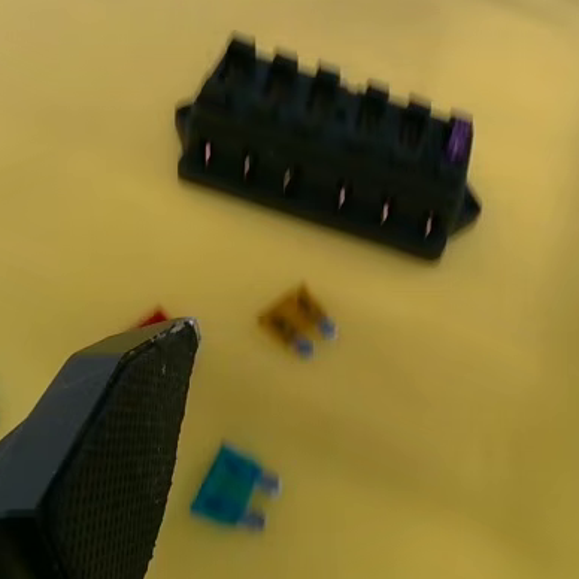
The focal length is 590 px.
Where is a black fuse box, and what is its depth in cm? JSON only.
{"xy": [276, 135], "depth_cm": 18.5}
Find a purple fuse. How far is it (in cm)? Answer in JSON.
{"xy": [461, 129], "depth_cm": 19.2}
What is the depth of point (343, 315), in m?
0.178
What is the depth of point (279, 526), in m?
0.134
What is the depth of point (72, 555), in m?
0.059
